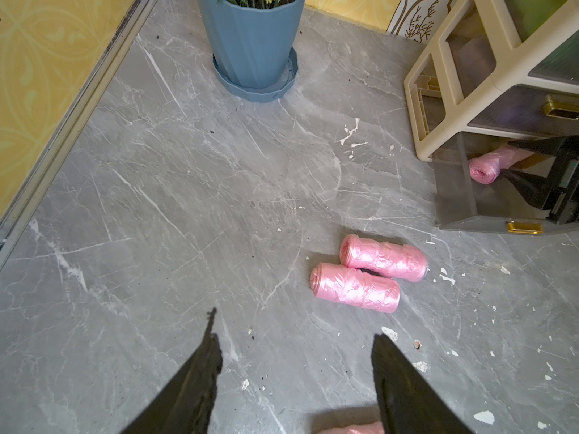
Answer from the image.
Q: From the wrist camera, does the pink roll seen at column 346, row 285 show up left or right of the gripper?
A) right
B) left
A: A)
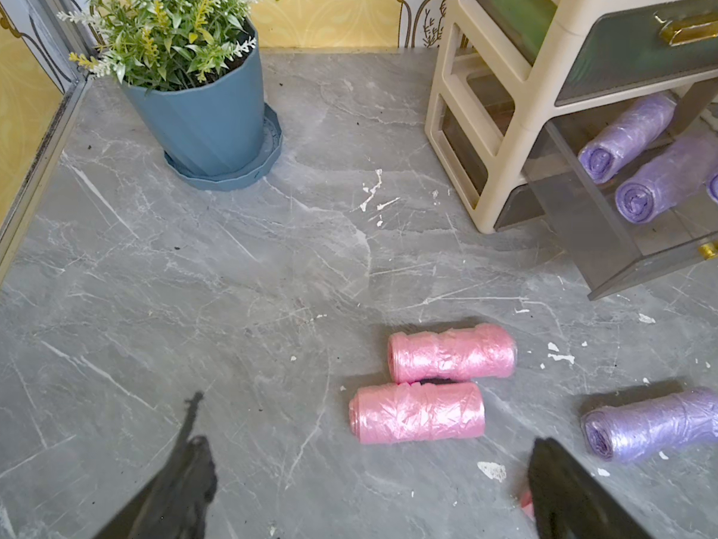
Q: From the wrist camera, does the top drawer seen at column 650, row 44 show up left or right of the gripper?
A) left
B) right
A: B)
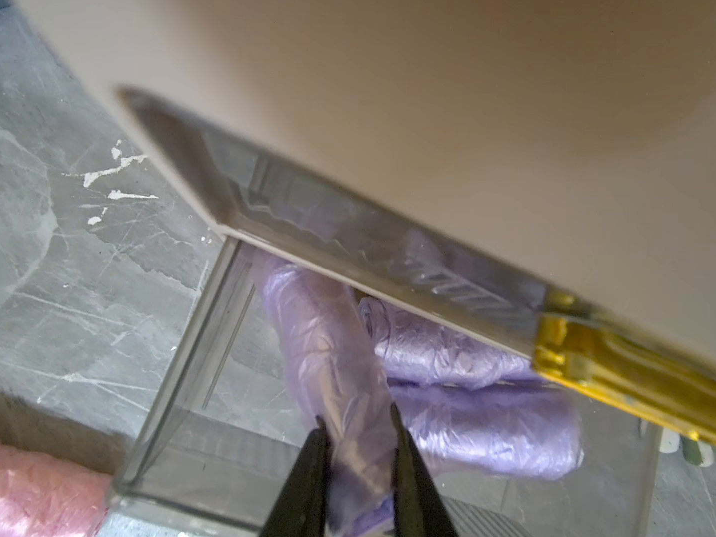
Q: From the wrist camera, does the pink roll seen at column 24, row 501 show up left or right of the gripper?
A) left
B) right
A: A)
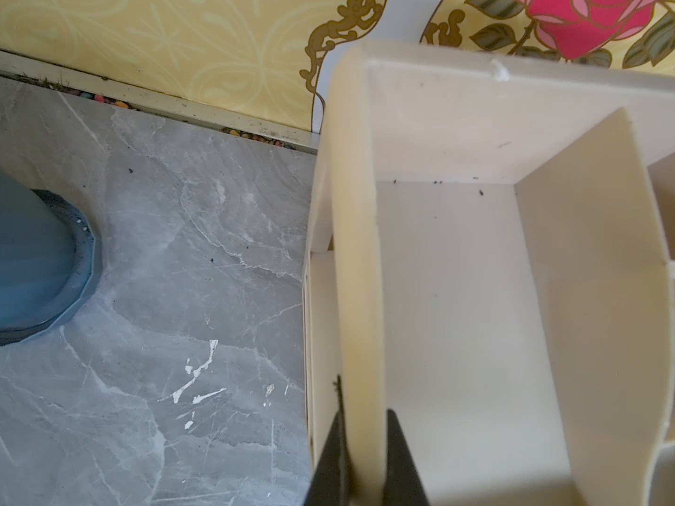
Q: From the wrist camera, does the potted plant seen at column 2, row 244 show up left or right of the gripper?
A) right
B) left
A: B)
